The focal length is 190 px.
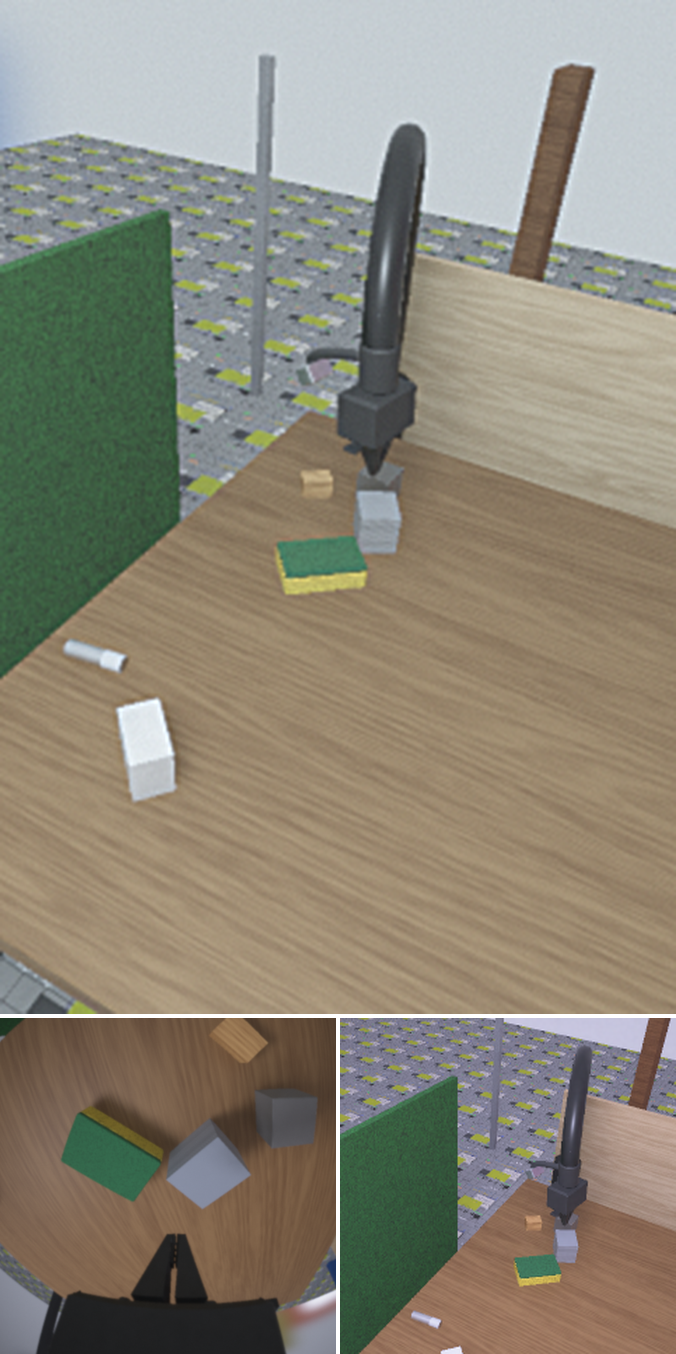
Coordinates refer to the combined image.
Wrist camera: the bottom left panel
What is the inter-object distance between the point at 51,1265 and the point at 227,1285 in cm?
45.3

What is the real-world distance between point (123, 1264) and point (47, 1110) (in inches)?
12.39

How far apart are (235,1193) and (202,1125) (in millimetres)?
108

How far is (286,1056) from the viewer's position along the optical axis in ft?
0.468

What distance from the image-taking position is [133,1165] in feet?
0.655

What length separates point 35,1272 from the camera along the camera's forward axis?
483 mm

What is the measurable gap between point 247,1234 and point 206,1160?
0.660ft

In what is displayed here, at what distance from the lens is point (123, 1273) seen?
0.403m

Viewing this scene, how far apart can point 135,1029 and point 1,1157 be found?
28.5cm

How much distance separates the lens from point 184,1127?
0.668 feet

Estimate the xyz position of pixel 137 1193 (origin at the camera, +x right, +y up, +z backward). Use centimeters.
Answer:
(-3.5, -0.9, -22.1)

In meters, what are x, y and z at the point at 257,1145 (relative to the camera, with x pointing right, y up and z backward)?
(0.103, 0.048, -0.208)

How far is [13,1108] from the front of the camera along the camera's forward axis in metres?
0.194

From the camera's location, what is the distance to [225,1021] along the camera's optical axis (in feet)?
0.376

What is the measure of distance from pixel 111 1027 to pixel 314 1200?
364 millimetres

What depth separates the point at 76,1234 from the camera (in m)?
0.331

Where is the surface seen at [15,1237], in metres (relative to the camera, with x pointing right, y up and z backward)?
(-0.387, -0.129, -0.376)

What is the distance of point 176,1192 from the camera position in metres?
0.256
